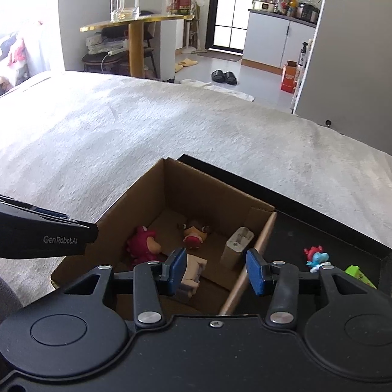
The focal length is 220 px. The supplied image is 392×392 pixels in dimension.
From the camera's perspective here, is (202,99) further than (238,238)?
Yes

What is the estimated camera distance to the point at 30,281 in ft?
0.804

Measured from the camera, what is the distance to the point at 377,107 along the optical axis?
1.011m

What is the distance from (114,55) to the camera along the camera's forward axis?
1177 millimetres

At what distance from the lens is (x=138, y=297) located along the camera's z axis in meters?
0.069

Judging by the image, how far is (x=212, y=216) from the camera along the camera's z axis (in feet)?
0.925

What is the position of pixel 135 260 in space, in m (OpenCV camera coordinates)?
(-0.074, 0.076, 0.255)

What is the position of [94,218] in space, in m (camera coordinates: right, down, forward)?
(-0.157, 0.034, 0.321)

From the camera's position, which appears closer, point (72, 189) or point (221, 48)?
point (72, 189)

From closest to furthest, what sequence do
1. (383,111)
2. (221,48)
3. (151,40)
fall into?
(383,111), (151,40), (221,48)

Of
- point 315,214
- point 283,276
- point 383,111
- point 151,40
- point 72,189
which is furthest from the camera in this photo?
point 151,40

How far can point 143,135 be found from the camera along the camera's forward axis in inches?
18.80

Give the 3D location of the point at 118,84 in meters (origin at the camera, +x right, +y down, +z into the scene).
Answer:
(-0.283, -0.401, 0.708)

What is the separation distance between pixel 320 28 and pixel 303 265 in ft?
4.501

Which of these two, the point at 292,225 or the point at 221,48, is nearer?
the point at 292,225

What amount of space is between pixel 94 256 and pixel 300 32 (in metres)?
2.557

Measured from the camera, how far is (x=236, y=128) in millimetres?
522

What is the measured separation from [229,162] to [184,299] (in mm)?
276

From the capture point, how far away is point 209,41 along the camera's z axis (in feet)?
8.443

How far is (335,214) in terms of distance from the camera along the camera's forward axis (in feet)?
1.136

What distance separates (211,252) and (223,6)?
3153 millimetres

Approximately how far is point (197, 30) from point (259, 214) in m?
3.144

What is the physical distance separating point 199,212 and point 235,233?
0.198 feet
